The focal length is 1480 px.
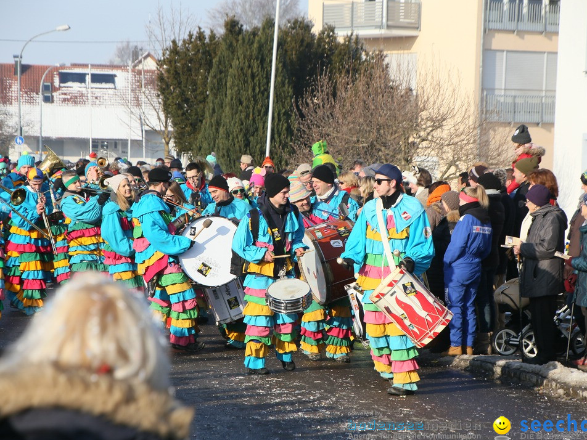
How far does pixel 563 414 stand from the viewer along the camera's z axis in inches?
497

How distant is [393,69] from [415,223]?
43.4 meters

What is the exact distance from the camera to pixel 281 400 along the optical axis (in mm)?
13394

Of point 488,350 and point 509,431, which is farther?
point 488,350

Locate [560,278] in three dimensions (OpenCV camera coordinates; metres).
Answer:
(2.74, 0.60, 15.21)

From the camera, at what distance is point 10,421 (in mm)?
3950

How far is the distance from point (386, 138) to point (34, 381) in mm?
34901

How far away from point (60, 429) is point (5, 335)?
52.8ft

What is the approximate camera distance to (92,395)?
157 inches

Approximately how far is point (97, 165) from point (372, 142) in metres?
14.1

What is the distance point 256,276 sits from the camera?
15.3 meters

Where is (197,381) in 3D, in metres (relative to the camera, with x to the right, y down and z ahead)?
(-0.97, 1.63, 14.98)

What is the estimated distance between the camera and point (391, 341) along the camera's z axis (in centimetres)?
1363

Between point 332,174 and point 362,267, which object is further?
point 332,174

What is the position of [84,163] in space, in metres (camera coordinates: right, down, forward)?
(-4.82, -1.30, 34.29)

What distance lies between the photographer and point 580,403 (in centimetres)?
1321

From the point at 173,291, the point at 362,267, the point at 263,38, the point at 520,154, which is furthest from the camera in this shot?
the point at 263,38

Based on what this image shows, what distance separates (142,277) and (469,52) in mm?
42483

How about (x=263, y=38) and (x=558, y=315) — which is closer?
(x=558, y=315)

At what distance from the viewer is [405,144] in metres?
38.4

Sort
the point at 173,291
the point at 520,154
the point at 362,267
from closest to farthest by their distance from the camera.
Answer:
the point at 362,267
the point at 173,291
the point at 520,154

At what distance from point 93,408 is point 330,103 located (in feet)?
126

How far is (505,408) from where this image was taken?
1299 cm
